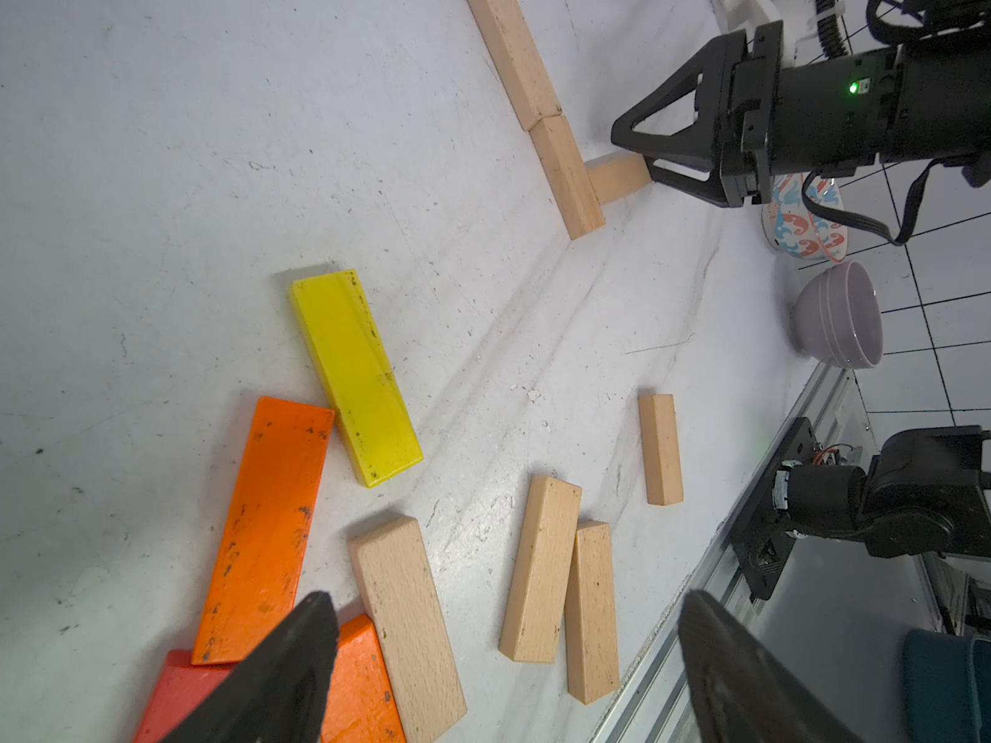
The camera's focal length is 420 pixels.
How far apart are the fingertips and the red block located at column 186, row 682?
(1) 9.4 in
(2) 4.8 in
2
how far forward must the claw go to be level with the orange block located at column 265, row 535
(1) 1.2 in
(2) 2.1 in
2
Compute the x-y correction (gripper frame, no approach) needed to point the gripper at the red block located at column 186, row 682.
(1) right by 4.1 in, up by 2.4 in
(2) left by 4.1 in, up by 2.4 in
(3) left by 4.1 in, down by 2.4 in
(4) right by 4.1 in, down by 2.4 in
3
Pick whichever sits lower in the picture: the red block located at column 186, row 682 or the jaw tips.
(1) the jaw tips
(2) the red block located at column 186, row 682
2
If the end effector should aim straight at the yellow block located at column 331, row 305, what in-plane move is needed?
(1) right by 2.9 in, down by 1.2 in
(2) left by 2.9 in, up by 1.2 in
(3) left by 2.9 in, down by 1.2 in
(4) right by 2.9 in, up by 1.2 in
2
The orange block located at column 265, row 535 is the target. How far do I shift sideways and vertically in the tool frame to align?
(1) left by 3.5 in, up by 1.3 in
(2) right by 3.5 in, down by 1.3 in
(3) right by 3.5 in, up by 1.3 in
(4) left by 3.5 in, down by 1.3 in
4
